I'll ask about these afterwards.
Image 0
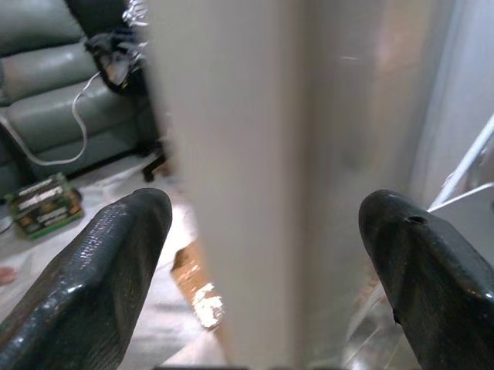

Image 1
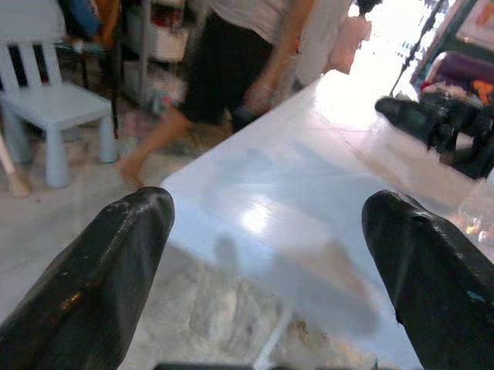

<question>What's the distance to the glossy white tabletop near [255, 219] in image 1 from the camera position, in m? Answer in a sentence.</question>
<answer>The glossy white tabletop near [255, 219] in image 1 sits 0.236 m from the camera.</answer>
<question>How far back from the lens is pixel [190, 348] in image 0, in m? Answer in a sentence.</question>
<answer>The estimated depth of pixel [190, 348] in image 0 from the camera is 0.857 m.</answer>
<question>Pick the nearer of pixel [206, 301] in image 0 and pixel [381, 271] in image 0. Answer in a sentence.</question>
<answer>Between pixel [381, 271] in image 0 and pixel [206, 301] in image 0, the nearer to the camera turns out to be pixel [381, 271] in image 0.</answer>
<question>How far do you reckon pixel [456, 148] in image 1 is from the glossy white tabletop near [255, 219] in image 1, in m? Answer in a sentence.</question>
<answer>The direct distance between pixel [456, 148] in image 1 and the glossy white tabletop near [255, 219] in image 1 works out to 0.167 m.</answer>
